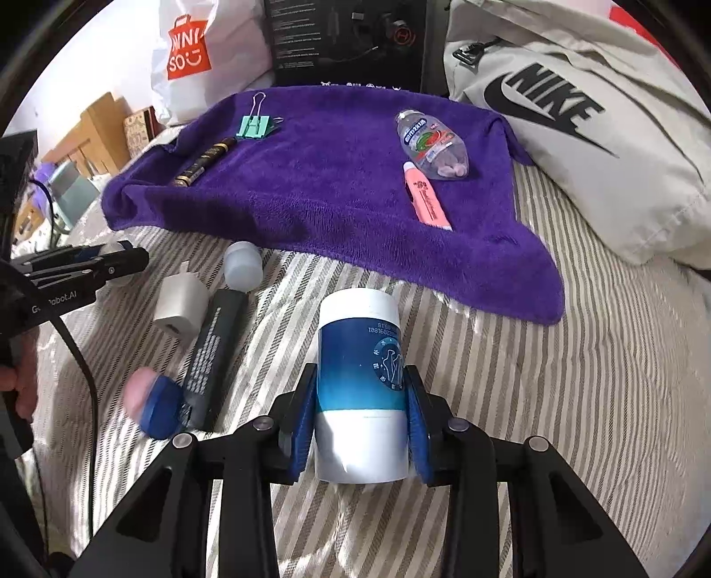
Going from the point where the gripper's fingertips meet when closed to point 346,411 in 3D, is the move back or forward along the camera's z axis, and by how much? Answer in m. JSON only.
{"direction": "back", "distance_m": 0.044}

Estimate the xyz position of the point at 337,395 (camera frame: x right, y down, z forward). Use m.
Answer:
(-0.008, 0.031, 0.089)

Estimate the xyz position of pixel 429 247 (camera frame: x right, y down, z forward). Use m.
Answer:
(0.032, -0.026, 0.124)

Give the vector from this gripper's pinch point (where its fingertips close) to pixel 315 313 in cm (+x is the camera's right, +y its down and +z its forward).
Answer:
(-2.5, -3.1, 1.5)

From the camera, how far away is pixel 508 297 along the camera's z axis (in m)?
0.128

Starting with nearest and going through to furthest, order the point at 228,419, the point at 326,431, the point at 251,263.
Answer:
the point at 326,431 → the point at 228,419 → the point at 251,263

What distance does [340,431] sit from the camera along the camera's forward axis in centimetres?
8.3

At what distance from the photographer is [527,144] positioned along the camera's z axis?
0.190 metres

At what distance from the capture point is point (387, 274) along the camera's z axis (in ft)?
0.501

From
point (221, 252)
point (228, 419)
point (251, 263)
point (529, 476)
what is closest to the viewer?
point (529, 476)

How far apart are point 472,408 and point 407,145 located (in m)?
0.192

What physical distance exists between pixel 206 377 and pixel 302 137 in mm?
229

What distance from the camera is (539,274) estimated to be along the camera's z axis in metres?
0.122

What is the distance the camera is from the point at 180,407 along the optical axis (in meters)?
0.109

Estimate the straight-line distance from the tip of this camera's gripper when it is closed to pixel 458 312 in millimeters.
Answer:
61

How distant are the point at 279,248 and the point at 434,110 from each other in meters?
0.211

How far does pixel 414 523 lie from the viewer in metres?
0.091

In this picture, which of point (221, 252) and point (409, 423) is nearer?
point (409, 423)

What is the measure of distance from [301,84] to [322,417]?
0.406 meters

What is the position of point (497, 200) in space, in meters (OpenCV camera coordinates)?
(0.083, -0.062, 0.144)

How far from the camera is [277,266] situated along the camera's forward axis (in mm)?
159

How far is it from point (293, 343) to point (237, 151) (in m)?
0.214

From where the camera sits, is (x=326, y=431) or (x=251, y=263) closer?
(x=326, y=431)

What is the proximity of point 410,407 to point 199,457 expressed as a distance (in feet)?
0.232

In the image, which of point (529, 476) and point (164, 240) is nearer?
point (529, 476)

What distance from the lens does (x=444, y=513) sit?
9.3 cm

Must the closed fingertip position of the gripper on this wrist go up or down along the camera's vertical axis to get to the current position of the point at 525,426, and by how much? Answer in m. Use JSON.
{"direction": "down", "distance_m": 0.026}
